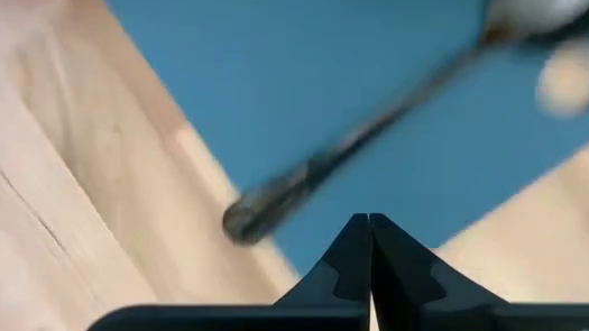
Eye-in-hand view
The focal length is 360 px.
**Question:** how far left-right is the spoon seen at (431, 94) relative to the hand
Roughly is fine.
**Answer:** right 3 cm

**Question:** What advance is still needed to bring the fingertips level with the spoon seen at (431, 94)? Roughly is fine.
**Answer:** 5 cm

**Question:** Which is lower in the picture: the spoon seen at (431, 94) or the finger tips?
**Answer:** the finger tips

